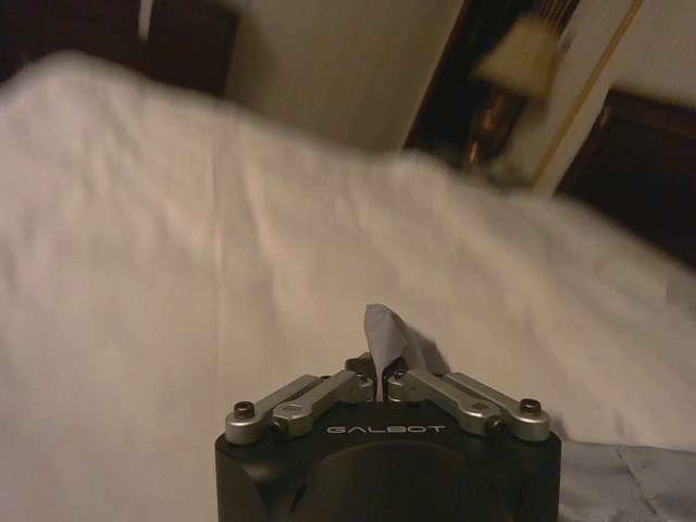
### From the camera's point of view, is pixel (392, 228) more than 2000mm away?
no

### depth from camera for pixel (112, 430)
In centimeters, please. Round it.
38

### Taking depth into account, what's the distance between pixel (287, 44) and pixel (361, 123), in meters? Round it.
0.85

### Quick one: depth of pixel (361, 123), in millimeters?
3610

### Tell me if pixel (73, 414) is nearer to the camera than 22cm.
no

